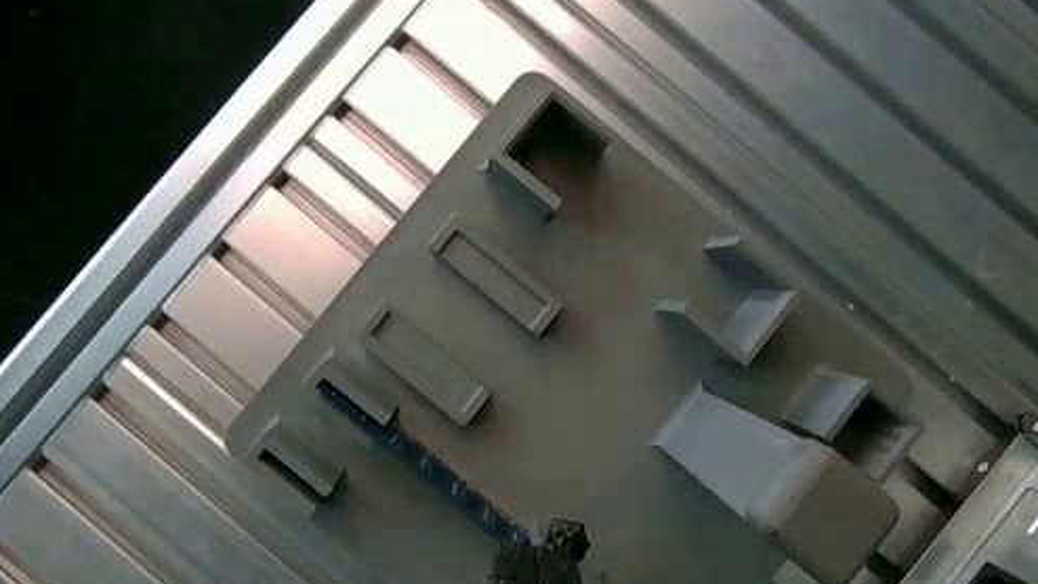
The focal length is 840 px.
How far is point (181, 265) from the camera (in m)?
0.36
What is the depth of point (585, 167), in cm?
35.6
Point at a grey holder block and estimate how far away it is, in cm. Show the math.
Position in the image: (480, 263)
Opposite edges: (441, 230), (552, 321)
Apparent size = sqrt((552 - 441)**2 + (321 - 230)**2) = 144 px
Physical size ~ 5.8 cm
Distance = focal length * physical size / apparent size = 840 * 5.8 / 144 = 33.8 cm
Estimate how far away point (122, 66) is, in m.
1.18
